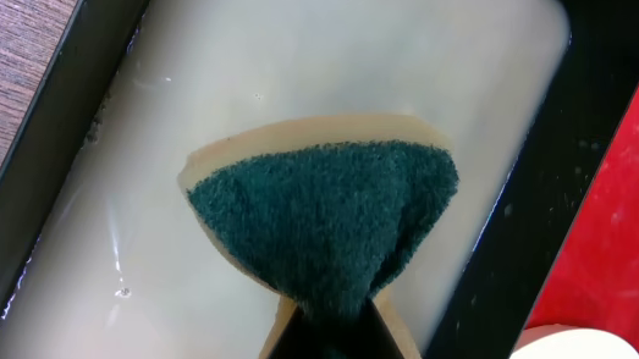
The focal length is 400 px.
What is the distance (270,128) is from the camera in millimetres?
152

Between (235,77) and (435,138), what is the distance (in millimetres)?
89

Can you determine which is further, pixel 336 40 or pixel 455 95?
pixel 455 95

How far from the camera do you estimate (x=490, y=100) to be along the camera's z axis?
18.1 cm

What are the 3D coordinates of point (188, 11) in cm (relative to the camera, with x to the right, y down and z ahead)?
(-4.5, -5.8, 13.8)

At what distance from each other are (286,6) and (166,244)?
99 mm

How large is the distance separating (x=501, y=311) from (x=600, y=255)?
10.7 centimetres

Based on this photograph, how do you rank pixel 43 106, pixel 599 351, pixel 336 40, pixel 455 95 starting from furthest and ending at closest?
pixel 599 351
pixel 455 95
pixel 336 40
pixel 43 106

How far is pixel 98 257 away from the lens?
0.467ft

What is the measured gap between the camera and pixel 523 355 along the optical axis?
20.4cm

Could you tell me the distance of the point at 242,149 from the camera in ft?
0.483

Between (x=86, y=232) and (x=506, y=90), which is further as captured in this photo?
(x=506, y=90)

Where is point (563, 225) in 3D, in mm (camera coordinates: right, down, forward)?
(103, 19, 161)

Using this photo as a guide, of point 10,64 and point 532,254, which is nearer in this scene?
point 10,64

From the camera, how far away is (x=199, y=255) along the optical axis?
15.4 cm

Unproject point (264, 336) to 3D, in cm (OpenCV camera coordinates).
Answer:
(-2.3, 6.6, 16.8)

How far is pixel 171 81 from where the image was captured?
0.140m

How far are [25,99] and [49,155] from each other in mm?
30

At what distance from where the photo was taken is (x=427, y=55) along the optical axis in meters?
0.168

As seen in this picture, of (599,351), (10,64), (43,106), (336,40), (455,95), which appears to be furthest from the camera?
(599,351)

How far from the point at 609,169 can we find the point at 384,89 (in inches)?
5.93

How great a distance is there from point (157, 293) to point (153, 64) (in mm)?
84

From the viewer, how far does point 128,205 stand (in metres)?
0.143
